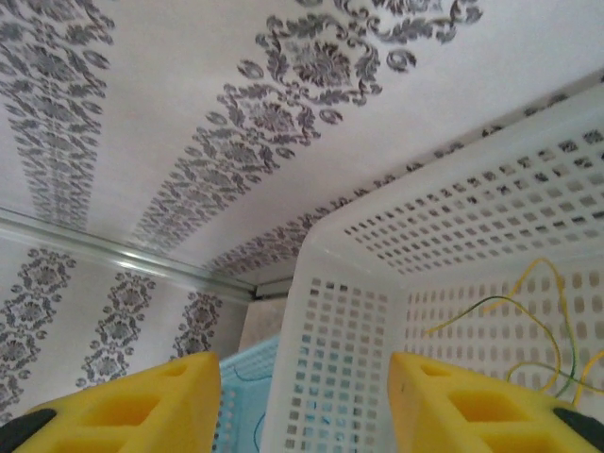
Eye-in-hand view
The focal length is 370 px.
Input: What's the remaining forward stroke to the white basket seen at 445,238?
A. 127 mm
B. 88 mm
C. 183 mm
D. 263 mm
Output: C. 183 mm
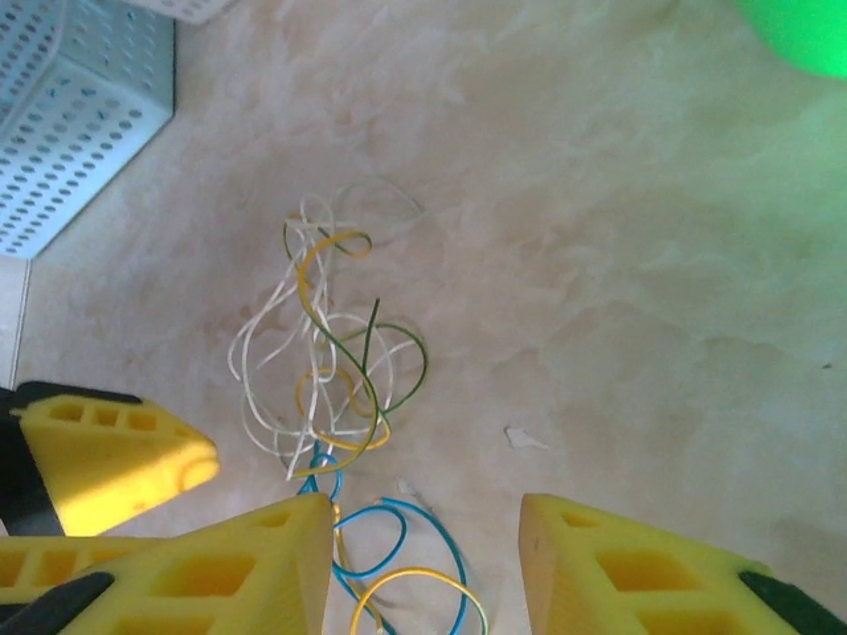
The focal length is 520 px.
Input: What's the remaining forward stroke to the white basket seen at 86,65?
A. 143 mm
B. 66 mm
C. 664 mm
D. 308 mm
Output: D. 308 mm
